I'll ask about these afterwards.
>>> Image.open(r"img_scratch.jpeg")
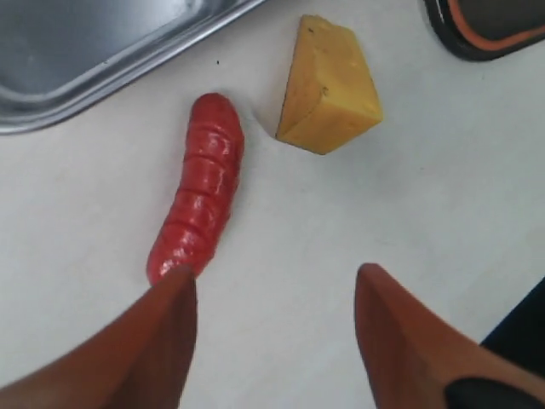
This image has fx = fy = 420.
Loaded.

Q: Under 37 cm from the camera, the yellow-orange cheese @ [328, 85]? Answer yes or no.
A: yes
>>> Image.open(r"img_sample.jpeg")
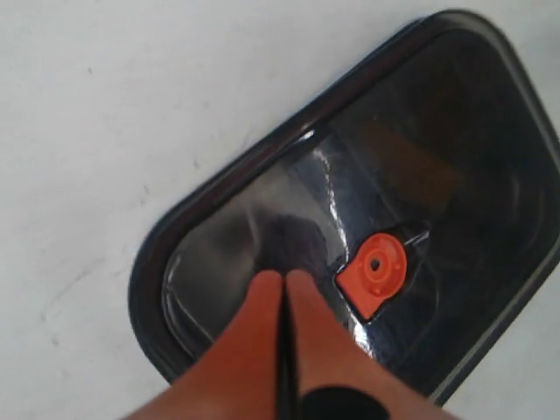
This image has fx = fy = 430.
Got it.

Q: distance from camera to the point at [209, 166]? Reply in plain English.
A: It's 23.3 cm away.
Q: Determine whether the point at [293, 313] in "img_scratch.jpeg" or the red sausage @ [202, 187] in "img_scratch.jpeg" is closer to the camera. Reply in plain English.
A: The red sausage @ [202, 187] in "img_scratch.jpeg" is closest.
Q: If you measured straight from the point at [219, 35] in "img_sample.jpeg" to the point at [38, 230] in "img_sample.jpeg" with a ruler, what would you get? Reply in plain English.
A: It's about 13.3 cm.
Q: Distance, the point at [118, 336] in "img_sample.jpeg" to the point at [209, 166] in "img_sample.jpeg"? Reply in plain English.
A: They're about 9.7 cm apart.
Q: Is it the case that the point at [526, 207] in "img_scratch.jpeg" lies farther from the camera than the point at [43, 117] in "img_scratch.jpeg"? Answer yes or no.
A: yes
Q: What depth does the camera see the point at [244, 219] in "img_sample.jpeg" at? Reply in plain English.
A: Estimated at 23.8 cm.
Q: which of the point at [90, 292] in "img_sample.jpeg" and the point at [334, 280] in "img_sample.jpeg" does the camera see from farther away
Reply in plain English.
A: The point at [334, 280] in "img_sample.jpeg" is the farther one.
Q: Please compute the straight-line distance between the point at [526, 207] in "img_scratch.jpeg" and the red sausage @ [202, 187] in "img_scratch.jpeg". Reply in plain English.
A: My estimate is 24.8 cm.
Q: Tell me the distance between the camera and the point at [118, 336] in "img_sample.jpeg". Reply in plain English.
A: It's 21.5 cm away.
